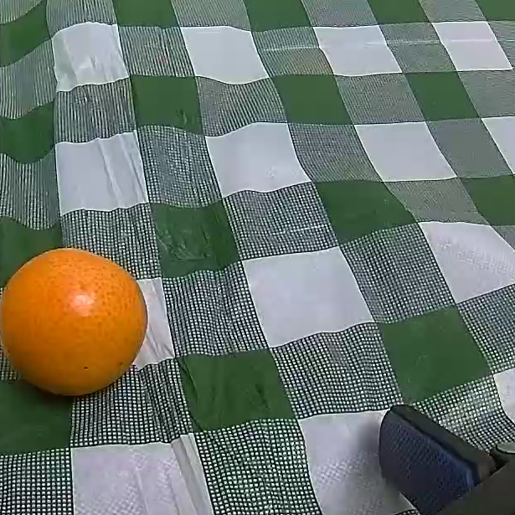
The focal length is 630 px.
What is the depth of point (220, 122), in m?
0.238
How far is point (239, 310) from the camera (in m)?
0.180
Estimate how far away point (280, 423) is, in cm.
15.0
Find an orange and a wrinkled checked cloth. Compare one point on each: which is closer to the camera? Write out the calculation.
Orange: pixel (69, 311), depth: about 15.0 cm
Wrinkled checked cloth: pixel (418, 35), depth: about 26.5 cm
Depths: 15.0 < 26.5
Closer: orange
